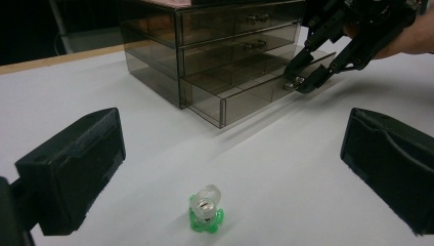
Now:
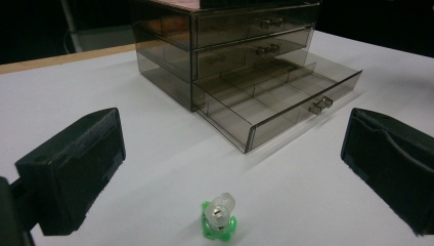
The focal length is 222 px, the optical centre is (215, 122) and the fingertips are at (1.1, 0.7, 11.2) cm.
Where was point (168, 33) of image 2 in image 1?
[155, 31]
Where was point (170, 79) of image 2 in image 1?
[159, 77]
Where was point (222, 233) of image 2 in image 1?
[209, 225]
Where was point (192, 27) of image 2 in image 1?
[177, 24]
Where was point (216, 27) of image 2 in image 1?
[202, 24]
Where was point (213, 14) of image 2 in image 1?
[198, 11]
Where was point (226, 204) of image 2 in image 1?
[211, 196]
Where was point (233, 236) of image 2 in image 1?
[220, 227]
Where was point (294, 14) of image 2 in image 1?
[280, 10]
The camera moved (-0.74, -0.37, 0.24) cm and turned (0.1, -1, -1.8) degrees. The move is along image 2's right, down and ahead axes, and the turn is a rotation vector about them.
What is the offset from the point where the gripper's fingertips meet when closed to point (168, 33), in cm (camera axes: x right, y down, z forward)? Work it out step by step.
Same point in image 1: (155, 31)
Lens distortion: small
Without the rotation = (155, 31) rotated by (-0.1, 1, 1.8) degrees = (162, 30)
Disparity in x = 162 - 168 = -6 px, too small to triangulate
Depth ~ 22.9 cm
Right of the camera = (x - centre x) * depth / focal length = (168 - 215) * 22.9 / 222 = -4.8 cm
Down from the camera = (y - centre y) * depth / focal length = (33 - 122) * 22.9 / 222 = -9.2 cm
Offset = (right, down, depth) - fingertips = (-4.8, -9.2, 22.9) - (1.1, 0.7, 11.2) = (-5.9, -9.9, 11.7) cm
Between the fingers? no
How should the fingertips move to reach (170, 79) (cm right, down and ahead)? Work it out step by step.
Same point in image 1: (159, 77)
Lens distortion: small
Without the rotation = (159, 77) rotated by (-0.1, 1, 1.8) degrees = (165, 76)
Disparity in x = 165 - 170 = -5 px, too small to triangulate
Depth ~ 25.8 cm
Right of the camera = (x - centre x) * depth / focal length = (170 - 215) * 25.8 / 222 = -5.2 cm
Down from the camera = (y - centre y) * depth / focal length = (79 - 122) * 25.8 / 222 = -5.0 cm
Offset = (right, down, depth) - fingertips = (-5.2, -5.0, 25.8) - (1.1, 0.7, 11.2) = (-6.3, -5.7, 14.6) cm
Between the fingers? no
